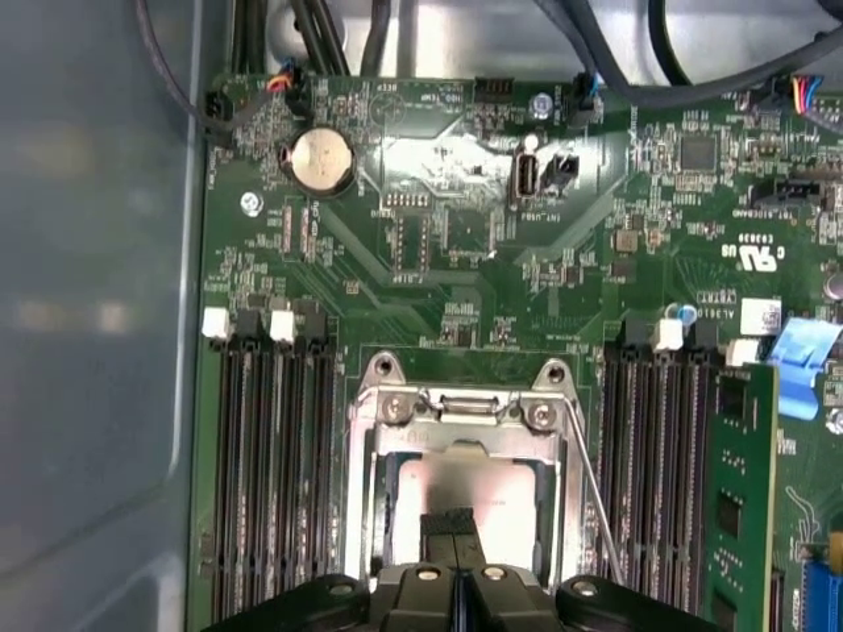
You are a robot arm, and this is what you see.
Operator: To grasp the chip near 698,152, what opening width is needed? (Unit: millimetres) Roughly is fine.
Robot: 11
